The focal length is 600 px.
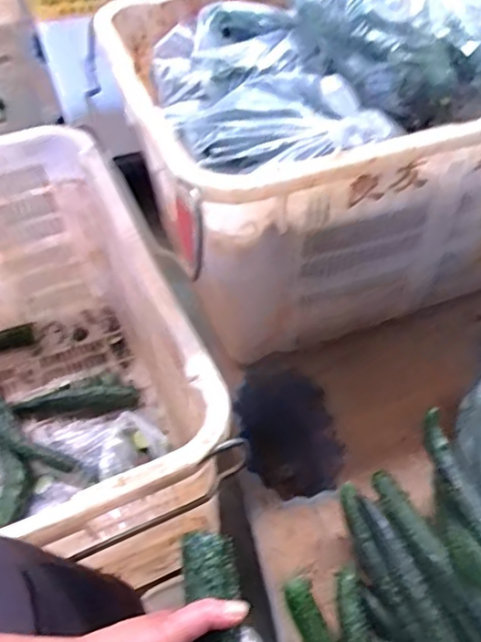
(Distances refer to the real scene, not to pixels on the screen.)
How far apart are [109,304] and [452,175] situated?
2.284 feet

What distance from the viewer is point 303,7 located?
85.3 centimetres

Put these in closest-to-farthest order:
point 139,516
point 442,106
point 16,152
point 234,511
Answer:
point 139,516 → point 442,106 → point 234,511 → point 16,152

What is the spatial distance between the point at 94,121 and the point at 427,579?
3.168 feet

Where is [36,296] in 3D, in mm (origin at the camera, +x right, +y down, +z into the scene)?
(-376, -35, 1166)

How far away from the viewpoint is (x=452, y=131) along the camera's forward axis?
715 millimetres

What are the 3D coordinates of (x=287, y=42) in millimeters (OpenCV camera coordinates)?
(68, -368, 877)

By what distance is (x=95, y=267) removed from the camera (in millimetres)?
1166

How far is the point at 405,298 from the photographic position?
91.9 cm

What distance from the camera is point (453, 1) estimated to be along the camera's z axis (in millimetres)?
790

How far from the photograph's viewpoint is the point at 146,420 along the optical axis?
3.248ft

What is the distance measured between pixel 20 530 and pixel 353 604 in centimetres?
36.0

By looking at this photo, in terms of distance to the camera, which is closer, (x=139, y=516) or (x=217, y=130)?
(x=139, y=516)

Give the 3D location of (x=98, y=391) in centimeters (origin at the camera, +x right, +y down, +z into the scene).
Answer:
(-24.2, 12.9, 104.3)

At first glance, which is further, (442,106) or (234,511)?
(234,511)

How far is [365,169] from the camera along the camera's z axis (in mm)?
698

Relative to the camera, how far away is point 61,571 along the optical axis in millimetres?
552

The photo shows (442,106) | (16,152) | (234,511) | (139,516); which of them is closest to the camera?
(139,516)

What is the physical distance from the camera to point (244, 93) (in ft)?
2.614

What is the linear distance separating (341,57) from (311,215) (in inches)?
8.40

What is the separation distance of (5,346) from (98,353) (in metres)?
0.174

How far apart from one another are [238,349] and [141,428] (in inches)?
8.84

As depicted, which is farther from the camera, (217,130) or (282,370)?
(282,370)
